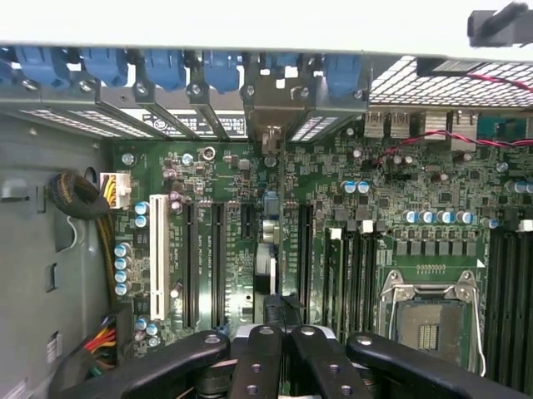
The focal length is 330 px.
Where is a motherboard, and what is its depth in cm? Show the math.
Location: (371, 232)
Edges: (116, 228), (489, 246)
Size in pixels = √((489 - 116)² + (246 - 228)²) = 373 px
Physical size ≈ 27.4 cm
Distance = focal length · physical size / size in pixels = 330 · 27.4 / 373 = 24.2 cm
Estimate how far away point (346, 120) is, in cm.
15.5
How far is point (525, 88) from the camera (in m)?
0.126
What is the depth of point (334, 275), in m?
0.237
